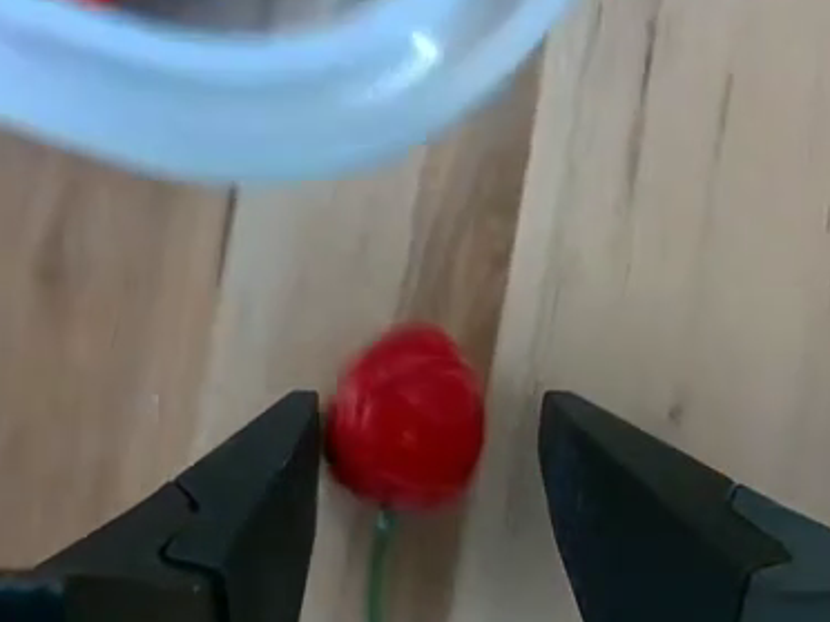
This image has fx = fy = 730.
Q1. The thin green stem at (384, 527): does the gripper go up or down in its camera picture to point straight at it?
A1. down

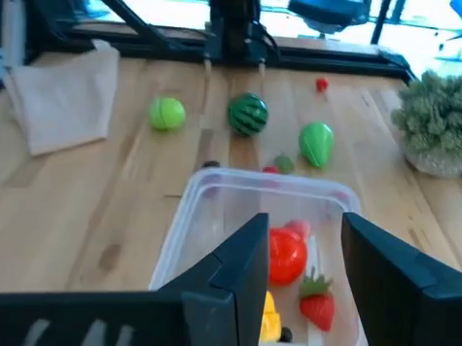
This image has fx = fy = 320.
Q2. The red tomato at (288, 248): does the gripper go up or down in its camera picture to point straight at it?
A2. down

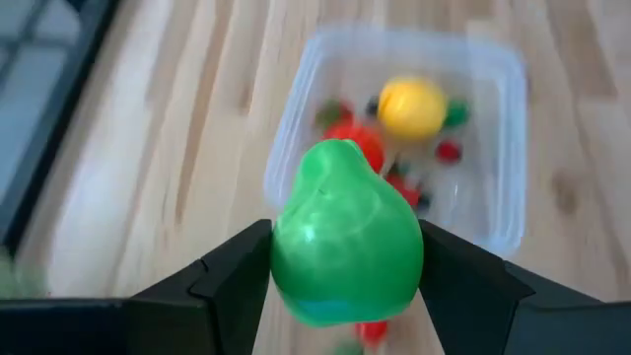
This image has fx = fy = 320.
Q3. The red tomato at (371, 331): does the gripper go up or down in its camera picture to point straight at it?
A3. down

